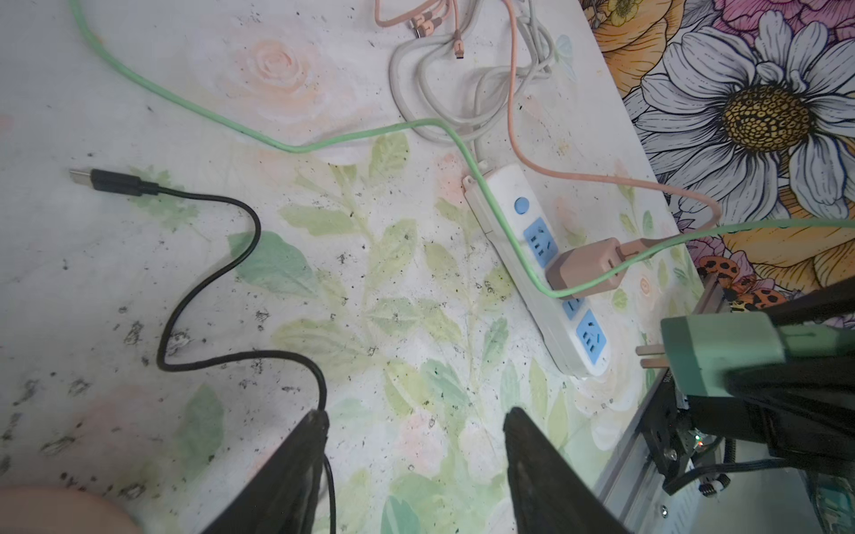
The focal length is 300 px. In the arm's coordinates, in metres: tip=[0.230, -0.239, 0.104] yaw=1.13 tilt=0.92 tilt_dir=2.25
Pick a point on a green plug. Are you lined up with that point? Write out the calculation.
Green plug: pixel (721, 351)
Going straight down, the gripper lands at: (332, 403)
Gap right in the image ~ 0.166 m
Gap up in the image ~ 0.024 m
Image right, in the arm's axes = (cos(yaw), sin(yaw)) = (cos(1.13), sin(1.13)) = (0.427, 0.904)
Image up, in the arm's axes = (-sin(yaw), cos(yaw)) = (-0.904, 0.427)
Move = gap right * image right + gap up * image up = 0.166 * (0.427, 0.904) + 0.024 * (-0.904, 0.427) = (0.049, 0.160) m
New position = tip + move = (0.230, -0.239) + (0.049, 0.160) = (0.279, -0.079) m
Length of the move = sqrt(0.049**2 + 0.160**2) = 0.167 m
Lined up (within 0.02 m)? 0.167 >= 0.02, so no
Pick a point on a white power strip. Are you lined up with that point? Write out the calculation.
White power strip: pixel (500, 184)
Going straight down, the gripper lands at: (332, 403)
Gap right in the image ~ 0.116 m
Gap up in the image ~ 0.151 m
Image right, in the arm's axes = (cos(yaw), sin(yaw)) = (cos(1.13), sin(1.13)) = (0.427, 0.904)
Image up, in the arm's axes = (-sin(yaw), cos(yaw)) = (-0.904, 0.427)
Move = gap right * image right + gap up * image up = 0.116 * (0.427, 0.904) + 0.151 * (-0.904, 0.427) = (-0.087, 0.169) m
New position = tip + move = (0.230, -0.239) + (-0.087, 0.169) = (0.143, -0.070) m
Length of the move = sqrt((-0.087)**2 + 0.169**2) = 0.190 m
Lined up (within 0.02 m)? 0.190 >= 0.02, so no
